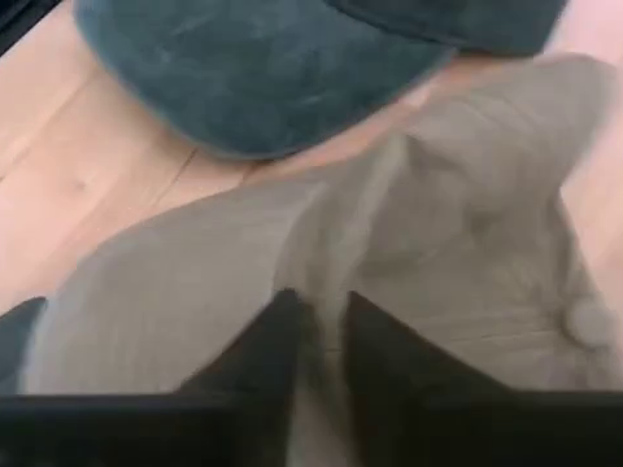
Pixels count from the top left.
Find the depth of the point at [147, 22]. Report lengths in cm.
17.8
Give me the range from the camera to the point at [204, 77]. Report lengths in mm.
178
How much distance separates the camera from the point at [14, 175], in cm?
18.9
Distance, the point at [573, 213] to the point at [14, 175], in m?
0.252
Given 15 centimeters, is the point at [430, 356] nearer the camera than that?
yes
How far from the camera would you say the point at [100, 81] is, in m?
0.207
